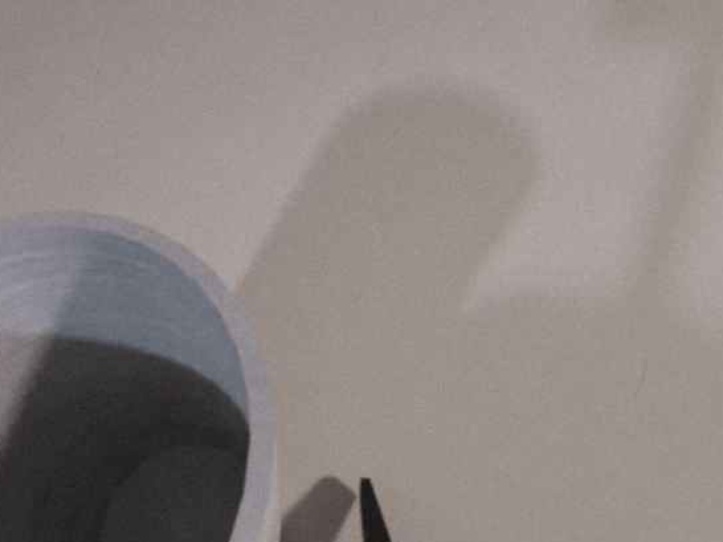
* **jaw alignment to the cup near (72, 435):** 3.0 centimeters left, 2.5 centimeters up
* **end effector tip to the point at (338, 448) distance:** 3.9 centimeters
* **gripper advance to level with the point at (687, 298):** 4.9 centimeters
* **the cup near (72, 435) z-depth:** 12.6 centimeters
